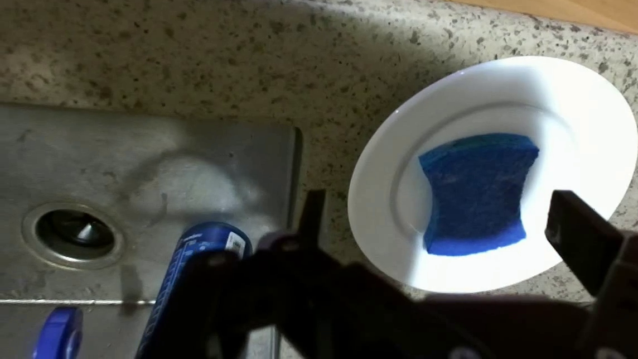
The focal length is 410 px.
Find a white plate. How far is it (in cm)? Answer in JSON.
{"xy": [591, 125], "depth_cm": 29.9}
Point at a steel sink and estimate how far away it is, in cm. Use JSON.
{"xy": [129, 141], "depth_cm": 44.2}
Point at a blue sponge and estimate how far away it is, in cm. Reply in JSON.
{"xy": [477, 197], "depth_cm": 32.0}
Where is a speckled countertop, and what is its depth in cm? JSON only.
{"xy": [184, 63], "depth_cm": 24.3}
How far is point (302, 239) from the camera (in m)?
0.119
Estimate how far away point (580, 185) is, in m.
0.336
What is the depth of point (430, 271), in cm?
35.9
